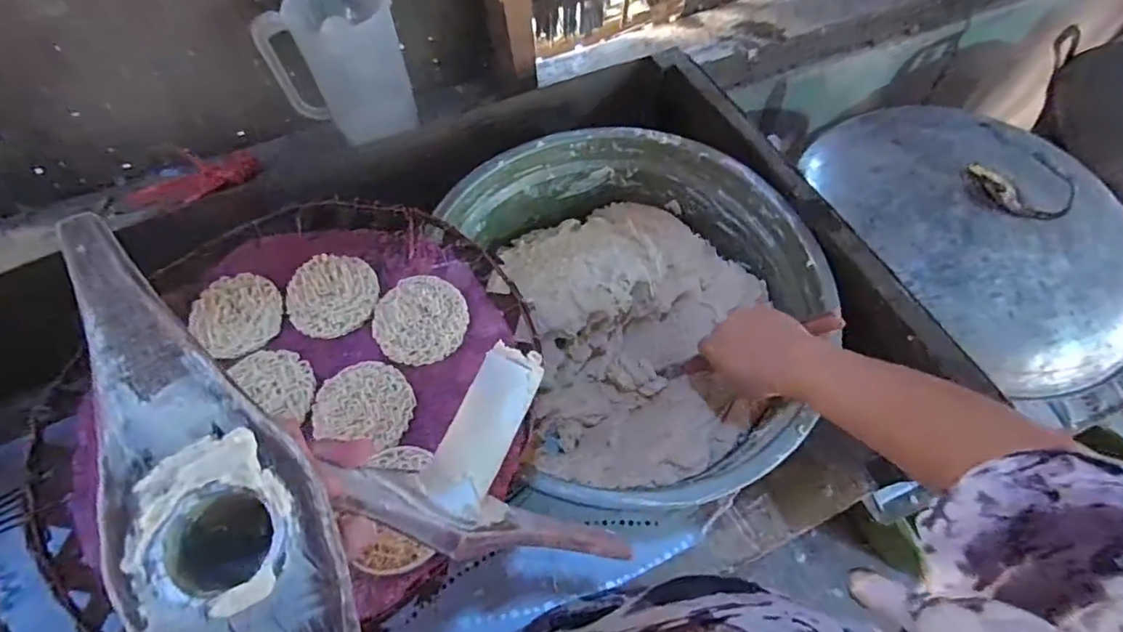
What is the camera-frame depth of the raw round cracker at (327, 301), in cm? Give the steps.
Edges: (285, 296), (379, 296)
Physical size across the view: about 8.3 cm
Size in pixels = 379 - 285 = 94 px
Focal length: about 560 px
Depth = focal length * physical size / size in pixels = 560 * 8.3 / 94 = 49.4 cm
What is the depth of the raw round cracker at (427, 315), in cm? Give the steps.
Edges: (371, 321), (470, 321)
Physical size across the view: about 8.4 cm
Size in pixels = 470 - 371 = 99 px
Depth = focal length * physical size / size in pixels = 560 * 8.4 / 99 = 47.5 cm
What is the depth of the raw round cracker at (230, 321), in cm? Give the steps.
Edges: (188, 316), (283, 316)
Physical size across the view: about 8.2 cm
Size in pixels = 283 - 188 = 95 px
Depth = focal length * physical size / size in pixels = 560 * 8.2 / 95 = 48.3 cm
